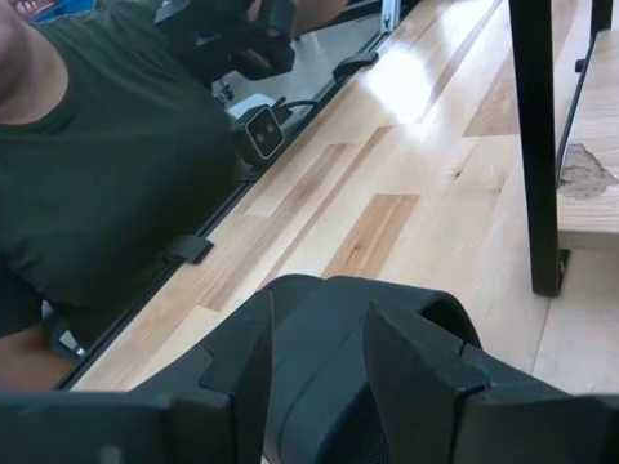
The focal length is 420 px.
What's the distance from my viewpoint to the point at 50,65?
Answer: 380 millimeters.
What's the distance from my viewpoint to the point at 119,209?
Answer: 388 millimeters.
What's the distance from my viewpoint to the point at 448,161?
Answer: 331 millimeters.
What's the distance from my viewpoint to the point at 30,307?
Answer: 380 millimeters.
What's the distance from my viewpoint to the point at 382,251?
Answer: 284 millimeters.
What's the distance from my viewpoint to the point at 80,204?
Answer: 376 millimeters.
